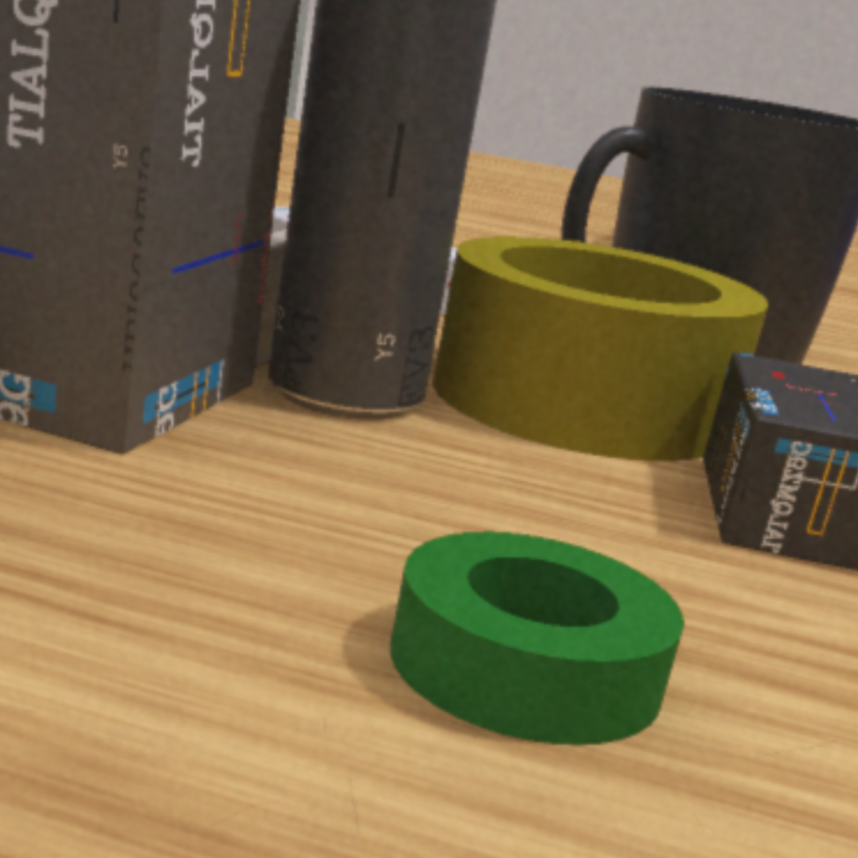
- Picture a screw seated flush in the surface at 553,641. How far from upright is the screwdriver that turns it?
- approx. 0 degrees
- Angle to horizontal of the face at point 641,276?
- approx. 89 degrees
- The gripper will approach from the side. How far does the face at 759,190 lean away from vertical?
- approx. 2 degrees
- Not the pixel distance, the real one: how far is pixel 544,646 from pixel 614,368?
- approx. 181 millimeters
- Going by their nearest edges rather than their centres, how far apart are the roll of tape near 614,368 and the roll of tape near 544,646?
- approx. 125 millimeters
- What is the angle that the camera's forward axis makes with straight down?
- approx. 72 degrees
